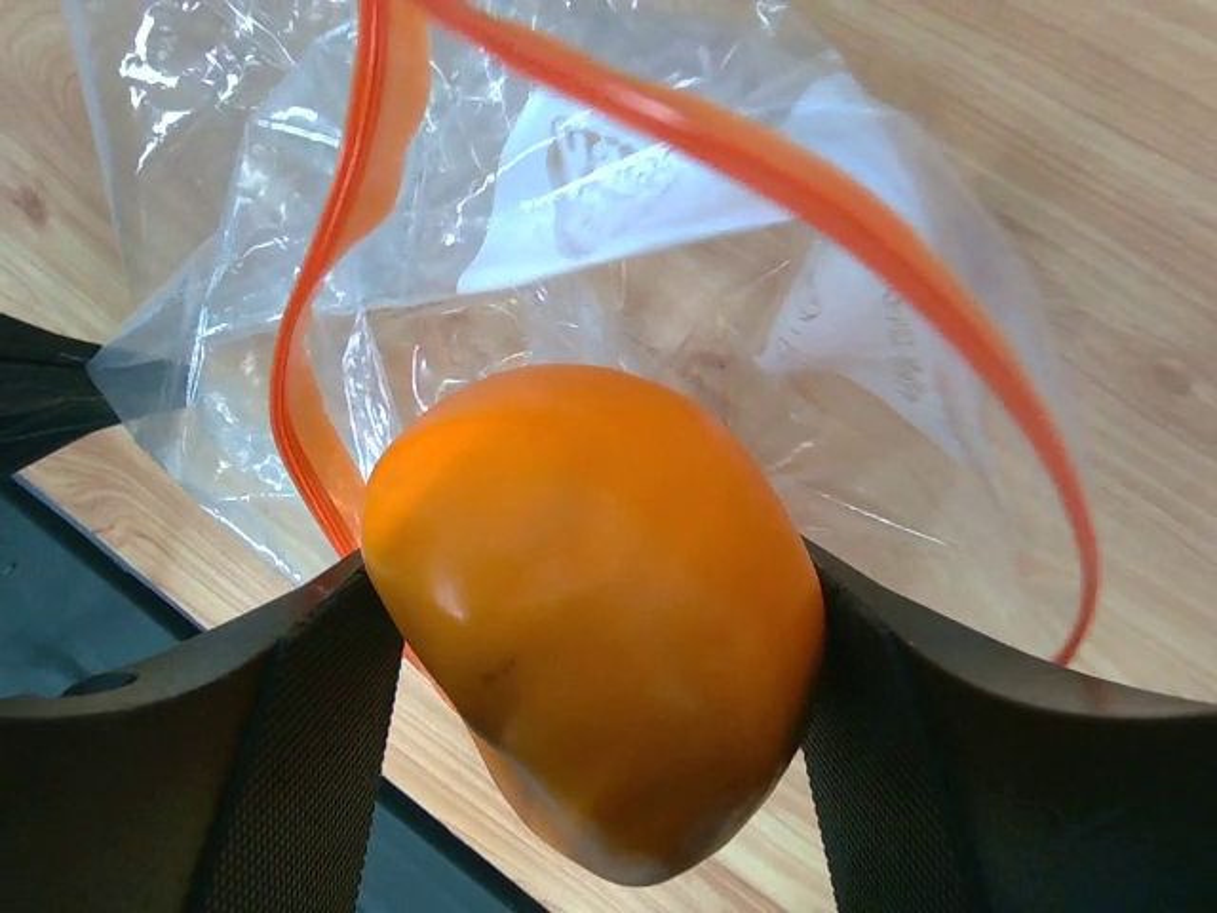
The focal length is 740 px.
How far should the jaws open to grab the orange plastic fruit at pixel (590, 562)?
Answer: 2.1 inches.
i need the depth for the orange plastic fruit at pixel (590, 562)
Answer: 3.6 inches.
